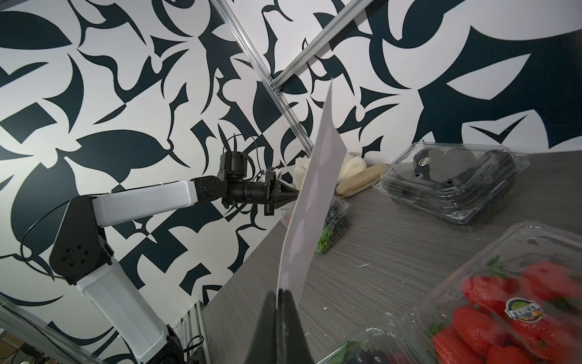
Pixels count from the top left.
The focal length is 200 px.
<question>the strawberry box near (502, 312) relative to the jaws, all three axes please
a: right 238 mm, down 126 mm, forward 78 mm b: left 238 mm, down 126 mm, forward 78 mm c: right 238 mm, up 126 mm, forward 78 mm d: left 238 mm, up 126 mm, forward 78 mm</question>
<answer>a</answer>
